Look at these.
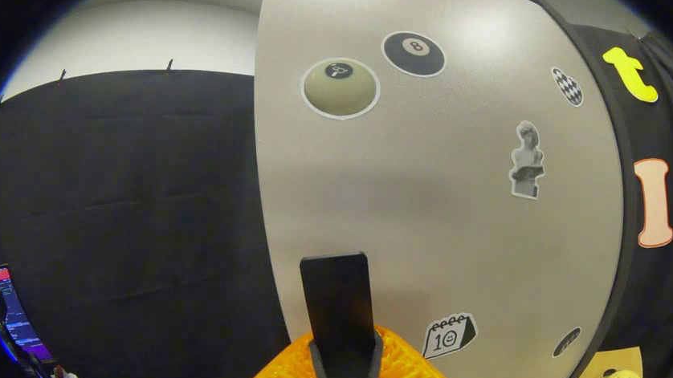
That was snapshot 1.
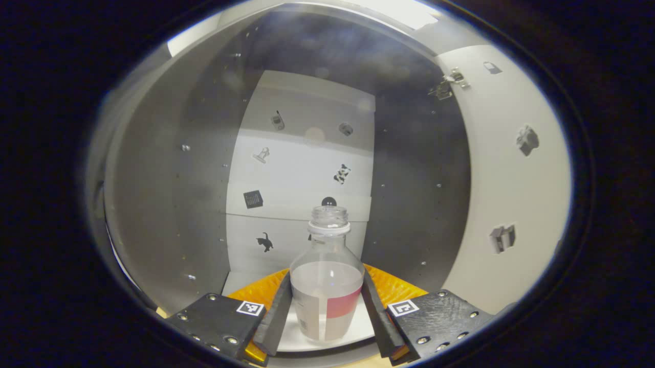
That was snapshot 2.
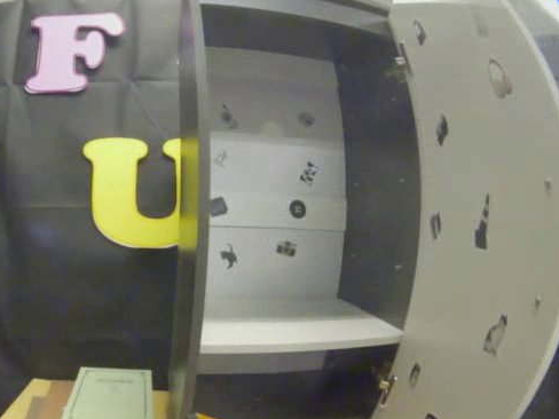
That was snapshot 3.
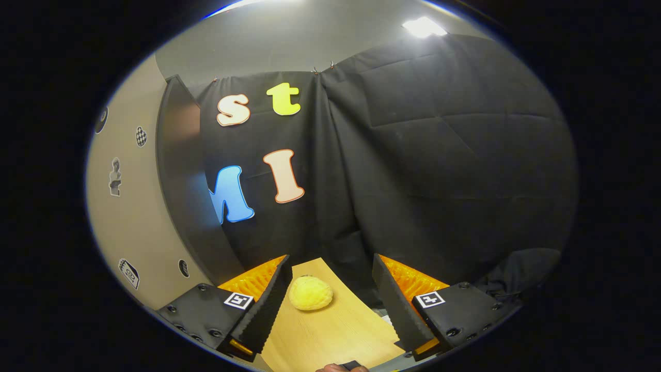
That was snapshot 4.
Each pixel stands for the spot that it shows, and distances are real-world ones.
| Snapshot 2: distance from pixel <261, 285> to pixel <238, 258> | 31.3 cm |
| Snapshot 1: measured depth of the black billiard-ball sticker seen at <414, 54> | 15.7 cm |
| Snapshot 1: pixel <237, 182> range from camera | 107.1 cm |
